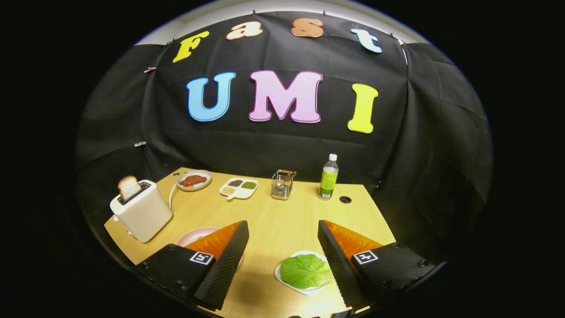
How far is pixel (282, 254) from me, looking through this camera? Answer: Approximately 32.6 centimeters.
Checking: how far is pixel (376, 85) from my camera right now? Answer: Approximately 57.9 centimeters.
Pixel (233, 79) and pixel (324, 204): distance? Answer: Approximately 81.8 centimeters.
